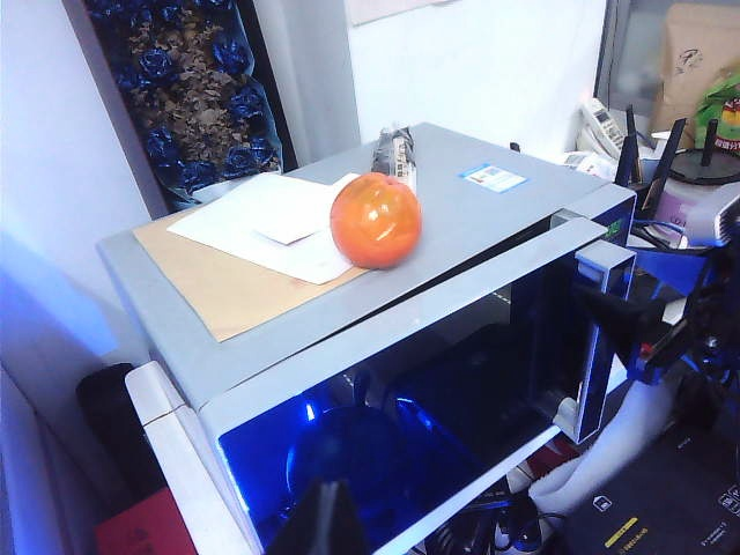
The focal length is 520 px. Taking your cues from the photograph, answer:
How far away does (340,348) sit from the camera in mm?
371

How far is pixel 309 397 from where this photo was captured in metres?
0.359

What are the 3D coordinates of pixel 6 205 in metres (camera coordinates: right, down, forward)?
(-0.539, -0.106, 0.759)

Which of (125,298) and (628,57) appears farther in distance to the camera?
(628,57)

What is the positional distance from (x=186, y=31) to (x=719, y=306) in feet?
2.303

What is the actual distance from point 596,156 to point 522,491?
0.674 m

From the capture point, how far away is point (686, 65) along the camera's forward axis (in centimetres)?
99.4

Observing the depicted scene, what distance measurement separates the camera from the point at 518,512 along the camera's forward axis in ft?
2.835

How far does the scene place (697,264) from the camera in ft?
1.385

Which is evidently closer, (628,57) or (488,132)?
(488,132)

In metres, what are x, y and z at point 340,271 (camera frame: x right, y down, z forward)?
(-0.034, -0.007, 0.446)

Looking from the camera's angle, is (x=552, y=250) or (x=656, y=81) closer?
(x=552, y=250)

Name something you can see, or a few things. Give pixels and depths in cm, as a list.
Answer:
- orange (375,219): 40.5 cm

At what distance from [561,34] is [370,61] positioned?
17.12 inches

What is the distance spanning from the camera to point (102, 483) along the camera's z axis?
1.047m

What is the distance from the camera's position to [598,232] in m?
0.426

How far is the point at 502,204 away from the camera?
521mm

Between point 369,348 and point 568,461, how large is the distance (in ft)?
1.948
